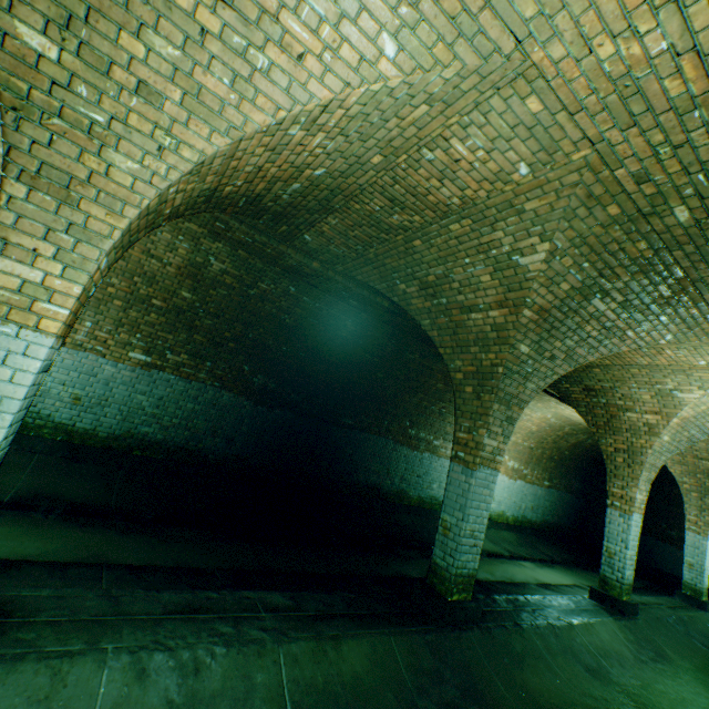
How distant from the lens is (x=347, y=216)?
4.50 m

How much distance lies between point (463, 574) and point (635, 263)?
411 cm

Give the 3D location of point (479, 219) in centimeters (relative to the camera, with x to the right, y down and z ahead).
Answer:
(133, -143, 377)

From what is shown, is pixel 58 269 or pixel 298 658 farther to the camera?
pixel 298 658

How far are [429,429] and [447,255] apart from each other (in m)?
7.46

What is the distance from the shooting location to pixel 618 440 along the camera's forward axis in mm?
7492

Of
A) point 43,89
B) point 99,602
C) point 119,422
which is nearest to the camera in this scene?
point 43,89

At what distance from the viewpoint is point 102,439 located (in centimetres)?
659

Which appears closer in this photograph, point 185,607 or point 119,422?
point 185,607

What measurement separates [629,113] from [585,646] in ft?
21.9

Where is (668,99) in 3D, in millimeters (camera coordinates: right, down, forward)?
(1895, -1541, 2139)

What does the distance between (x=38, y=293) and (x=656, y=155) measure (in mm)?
4306

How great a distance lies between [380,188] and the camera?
3820 millimetres

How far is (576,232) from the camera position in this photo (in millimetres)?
3391

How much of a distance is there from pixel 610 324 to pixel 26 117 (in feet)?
19.2

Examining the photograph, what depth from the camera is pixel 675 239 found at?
3174 mm

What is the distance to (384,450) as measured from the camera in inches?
396

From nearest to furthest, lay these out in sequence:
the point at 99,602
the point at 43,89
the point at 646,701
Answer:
the point at 43,89
the point at 99,602
the point at 646,701

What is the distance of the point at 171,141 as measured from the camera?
7.98ft

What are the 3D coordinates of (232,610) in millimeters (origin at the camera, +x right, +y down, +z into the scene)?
(-1113, 2333, 3225)

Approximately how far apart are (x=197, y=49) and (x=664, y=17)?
2.58 metres

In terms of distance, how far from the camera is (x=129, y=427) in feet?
22.3

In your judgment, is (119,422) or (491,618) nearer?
(491,618)
